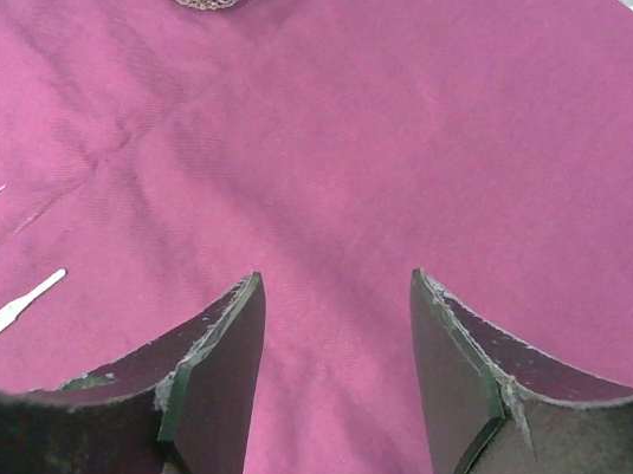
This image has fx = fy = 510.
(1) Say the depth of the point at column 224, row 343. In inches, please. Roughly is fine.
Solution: around 4 inches
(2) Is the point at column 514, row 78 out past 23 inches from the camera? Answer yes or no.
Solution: no
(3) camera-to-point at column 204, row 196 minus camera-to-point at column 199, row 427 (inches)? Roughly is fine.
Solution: around 8 inches
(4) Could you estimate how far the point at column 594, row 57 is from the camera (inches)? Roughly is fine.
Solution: around 12 inches
